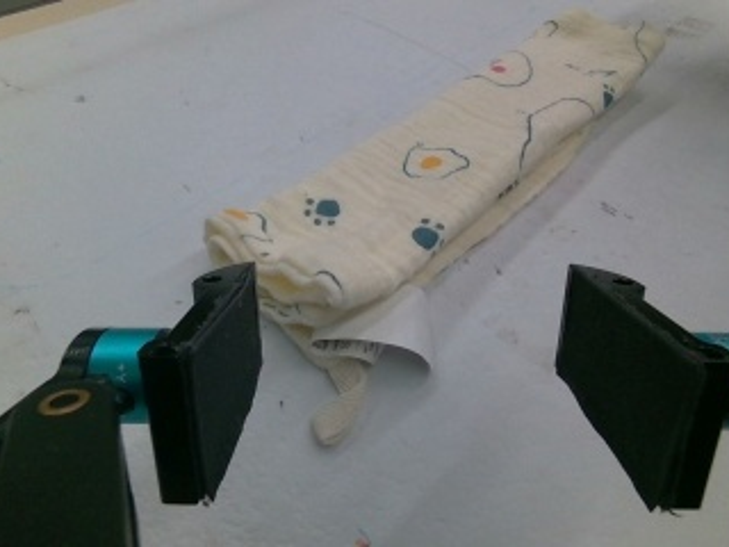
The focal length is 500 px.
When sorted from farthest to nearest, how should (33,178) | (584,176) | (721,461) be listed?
(584,176)
(33,178)
(721,461)

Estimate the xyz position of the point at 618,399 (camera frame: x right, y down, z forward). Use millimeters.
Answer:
(43, 22, 84)

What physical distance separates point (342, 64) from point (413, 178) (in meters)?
0.14

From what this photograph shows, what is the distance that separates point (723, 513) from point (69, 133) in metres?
0.32

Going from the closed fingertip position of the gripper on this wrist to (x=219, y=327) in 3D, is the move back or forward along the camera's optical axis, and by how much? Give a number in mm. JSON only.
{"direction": "back", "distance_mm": 33}

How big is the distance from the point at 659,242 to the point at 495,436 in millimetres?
131

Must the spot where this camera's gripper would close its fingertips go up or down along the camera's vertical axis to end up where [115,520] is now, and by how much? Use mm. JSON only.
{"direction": "down", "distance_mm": 16}

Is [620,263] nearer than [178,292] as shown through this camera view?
No

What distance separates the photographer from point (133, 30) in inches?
12.82

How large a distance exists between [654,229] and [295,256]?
0.574 feet

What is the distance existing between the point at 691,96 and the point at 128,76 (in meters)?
0.35

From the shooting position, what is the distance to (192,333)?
0.247 feet

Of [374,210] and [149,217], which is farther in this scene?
[149,217]

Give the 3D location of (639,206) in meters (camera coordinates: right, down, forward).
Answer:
(0.135, -0.033, 0.243)

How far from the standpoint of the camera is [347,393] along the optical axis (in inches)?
6.68

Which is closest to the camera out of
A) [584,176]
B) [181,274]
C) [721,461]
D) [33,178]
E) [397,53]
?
[721,461]

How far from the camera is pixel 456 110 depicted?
0.25 m

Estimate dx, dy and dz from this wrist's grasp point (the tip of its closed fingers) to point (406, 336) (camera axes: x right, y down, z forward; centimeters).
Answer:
(0.5, 1.4, 5.5)

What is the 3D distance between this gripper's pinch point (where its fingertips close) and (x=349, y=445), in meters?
0.07

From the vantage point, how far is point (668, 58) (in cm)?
34.4

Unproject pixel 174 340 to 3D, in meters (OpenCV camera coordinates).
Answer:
(-0.028, 0.010, 0.073)

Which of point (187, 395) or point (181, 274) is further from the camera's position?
point (181, 274)

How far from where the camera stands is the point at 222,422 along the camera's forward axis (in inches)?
3.14

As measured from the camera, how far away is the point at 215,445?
0.252 feet

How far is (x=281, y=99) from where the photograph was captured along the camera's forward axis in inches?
11.15

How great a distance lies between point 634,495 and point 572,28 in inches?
11.18

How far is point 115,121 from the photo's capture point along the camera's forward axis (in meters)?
0.26
